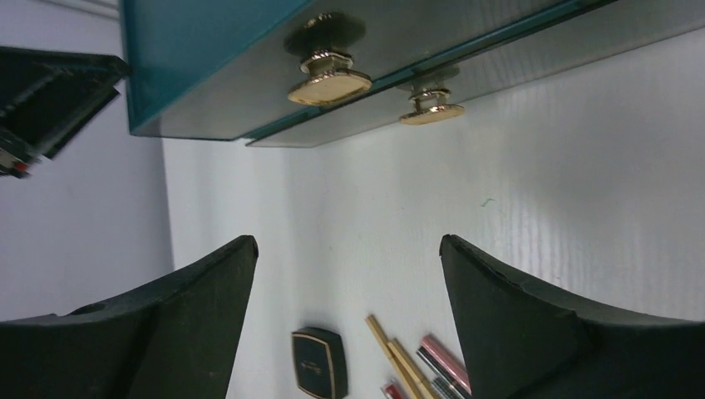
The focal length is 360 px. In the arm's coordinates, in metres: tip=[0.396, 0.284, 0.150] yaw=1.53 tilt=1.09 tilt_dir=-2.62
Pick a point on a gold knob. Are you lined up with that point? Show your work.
Gold knob: pixel (319, 41)
Where the gripper would land, going straight down: (490, 220)
Offset right in the picture ≈ -0.005 m
Offset up in the picture ≈ 0.081 m
Picture right, in the arm's axes = (cos(yaw), sin(yaw)) = (cos(1.53), sin(1.53)) = (0.041, 0.999)
Picture up, in the arm's axes = (-sin(yaw), cos(yaw)) = (-0.999, 0.041)
Move = offset right * picture right + offset up * picture up = -0.005 * (0.041, 0.999) + 0.081 * (-0.999, 0.041) = (-0.081, -0.002) m
New position = tip + move = (0.396, 0.284) + (-0.081, -0.002) = (0.315, 0.282) m
Distance to move = sqrt((-0.081)^2 + (-0.002)^2) = 0.081 m
Lined up (within 0.02 m)? 0.081 >= 0.02, so no
